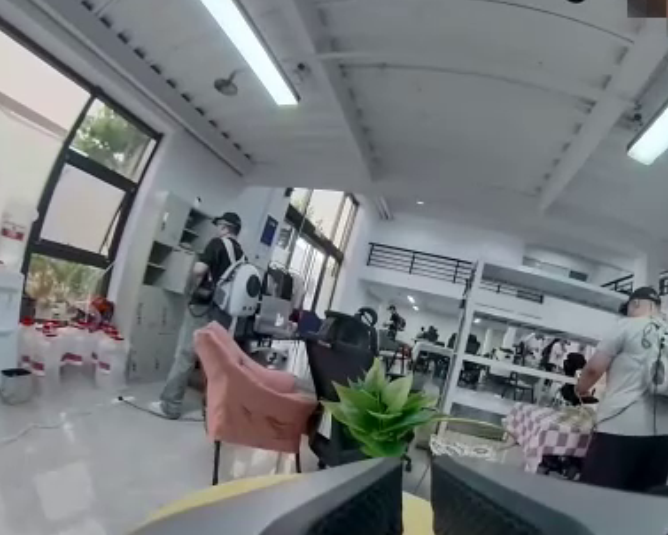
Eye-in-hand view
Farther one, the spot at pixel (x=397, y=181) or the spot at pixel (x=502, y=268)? the spot at pixel (x=397, y=181)
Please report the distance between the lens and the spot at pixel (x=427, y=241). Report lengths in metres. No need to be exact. about 4.9m
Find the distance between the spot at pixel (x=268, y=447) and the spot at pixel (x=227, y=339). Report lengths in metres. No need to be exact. about 0.7m
